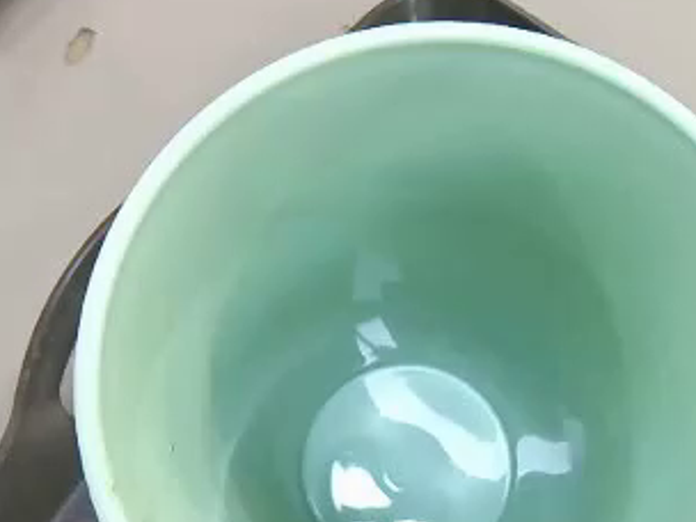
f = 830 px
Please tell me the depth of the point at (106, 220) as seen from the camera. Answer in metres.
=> 0.272 metres
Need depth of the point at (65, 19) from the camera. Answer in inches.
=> 12.0 inches
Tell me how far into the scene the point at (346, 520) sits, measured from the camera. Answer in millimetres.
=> 200 millimetres
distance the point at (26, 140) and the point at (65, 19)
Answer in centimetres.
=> 5.1 centimetres
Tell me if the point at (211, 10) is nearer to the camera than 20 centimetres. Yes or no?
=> no
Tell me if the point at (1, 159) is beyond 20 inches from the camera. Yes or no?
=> no
